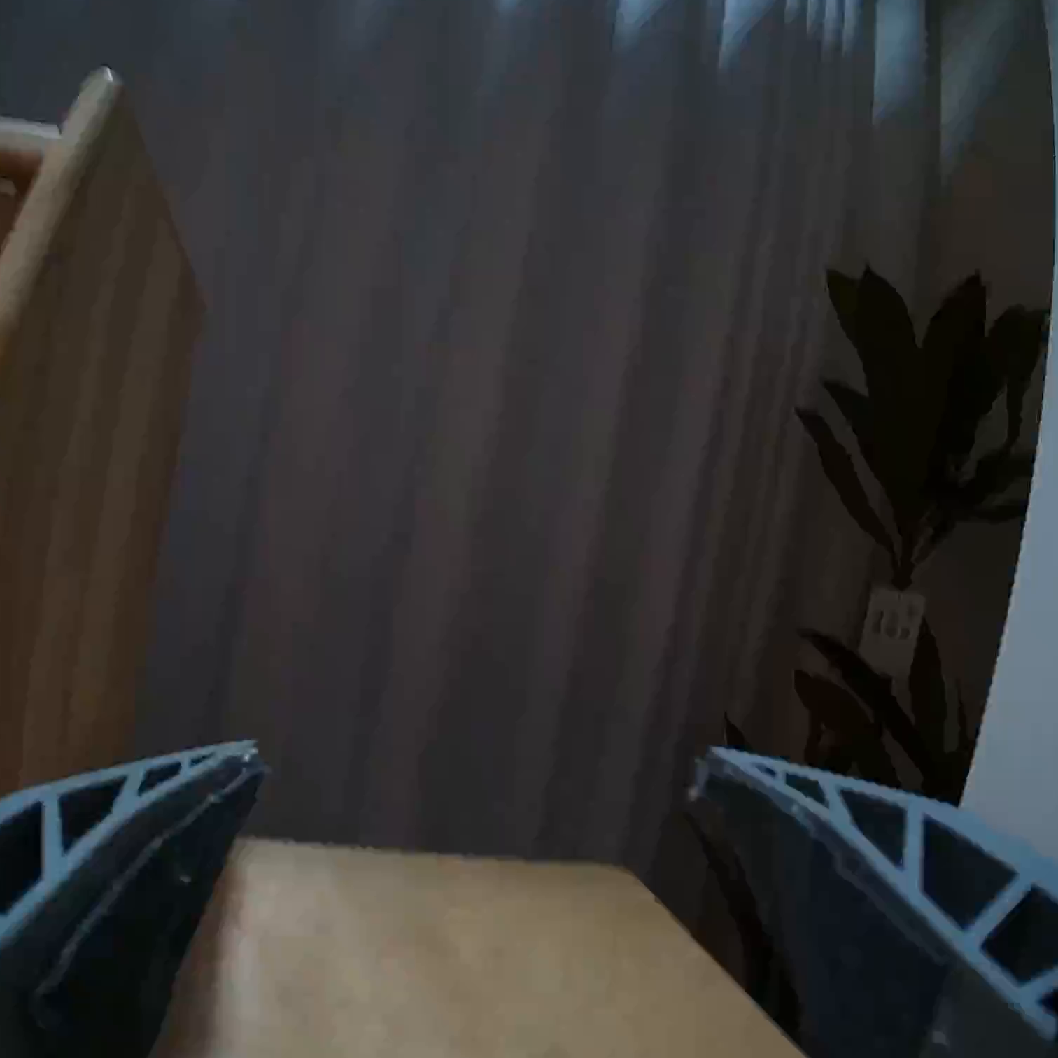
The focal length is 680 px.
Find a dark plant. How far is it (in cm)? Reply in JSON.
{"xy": [925, 404], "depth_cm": 92.3}
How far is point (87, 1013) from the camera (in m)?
0.064
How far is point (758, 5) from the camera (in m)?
1.214
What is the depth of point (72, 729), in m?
0.321
